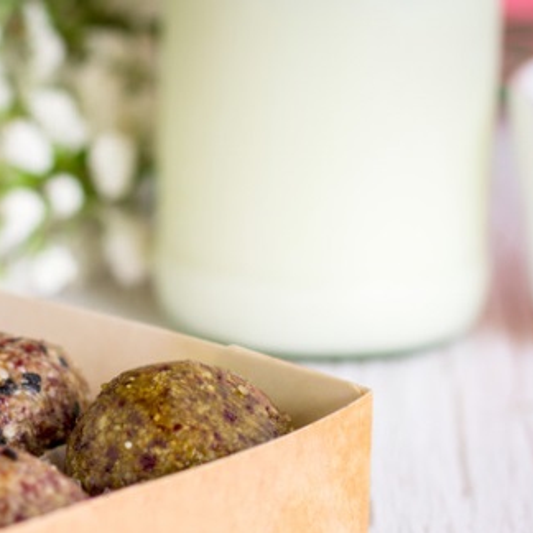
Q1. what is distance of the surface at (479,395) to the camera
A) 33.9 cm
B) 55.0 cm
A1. B

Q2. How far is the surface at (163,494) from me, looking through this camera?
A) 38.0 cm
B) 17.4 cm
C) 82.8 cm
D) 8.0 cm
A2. A

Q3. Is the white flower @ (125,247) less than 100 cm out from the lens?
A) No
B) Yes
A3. B

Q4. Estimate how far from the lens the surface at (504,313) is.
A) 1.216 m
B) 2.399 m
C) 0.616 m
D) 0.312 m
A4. C

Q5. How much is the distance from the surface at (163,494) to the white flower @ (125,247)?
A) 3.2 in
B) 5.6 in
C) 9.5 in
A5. C

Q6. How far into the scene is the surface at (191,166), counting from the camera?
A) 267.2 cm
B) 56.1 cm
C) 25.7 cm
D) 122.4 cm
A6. B

